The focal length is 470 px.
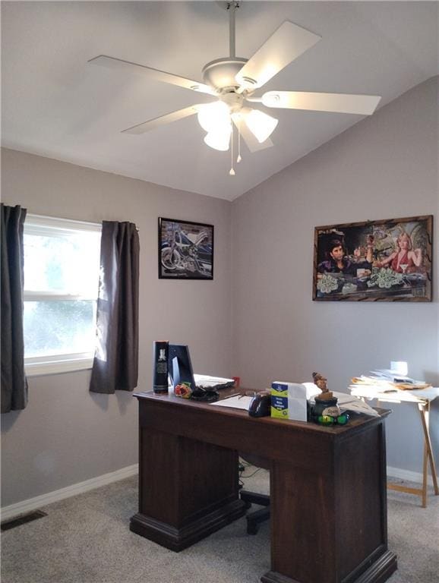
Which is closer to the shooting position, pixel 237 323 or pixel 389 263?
pixel 389 263

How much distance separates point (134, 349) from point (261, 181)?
200 centimetres

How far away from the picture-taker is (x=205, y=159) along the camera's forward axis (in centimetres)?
383

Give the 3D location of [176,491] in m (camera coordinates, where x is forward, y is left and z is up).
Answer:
(2.60, 0.24, -1.10)

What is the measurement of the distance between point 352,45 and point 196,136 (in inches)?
48.1

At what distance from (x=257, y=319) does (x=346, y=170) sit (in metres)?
1.55

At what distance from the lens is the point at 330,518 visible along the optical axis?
203 cm

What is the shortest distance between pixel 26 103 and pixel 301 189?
234 centimetres

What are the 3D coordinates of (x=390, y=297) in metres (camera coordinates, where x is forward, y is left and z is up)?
(3.62, -1.31, -0.04)

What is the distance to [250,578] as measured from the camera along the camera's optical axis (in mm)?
2320

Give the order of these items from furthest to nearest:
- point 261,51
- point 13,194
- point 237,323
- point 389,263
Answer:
point 237,323
point 389,263
point 13,194
point 261,51

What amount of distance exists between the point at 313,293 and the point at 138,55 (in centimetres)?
233

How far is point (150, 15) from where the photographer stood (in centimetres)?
230

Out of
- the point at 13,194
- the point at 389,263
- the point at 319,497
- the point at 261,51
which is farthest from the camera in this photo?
the point at 389,263

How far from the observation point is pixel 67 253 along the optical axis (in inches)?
135

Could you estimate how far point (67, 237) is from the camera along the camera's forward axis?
343 cm

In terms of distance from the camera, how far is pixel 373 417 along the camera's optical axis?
2254 millimetres

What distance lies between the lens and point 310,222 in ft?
13.5

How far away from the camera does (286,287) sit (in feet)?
14.0

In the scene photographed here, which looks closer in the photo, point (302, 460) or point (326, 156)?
point (302, 460)

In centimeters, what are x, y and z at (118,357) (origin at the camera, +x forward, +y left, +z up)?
(354, 76, -49)

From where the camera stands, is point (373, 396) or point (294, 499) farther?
point (373, 396)

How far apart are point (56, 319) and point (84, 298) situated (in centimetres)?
25
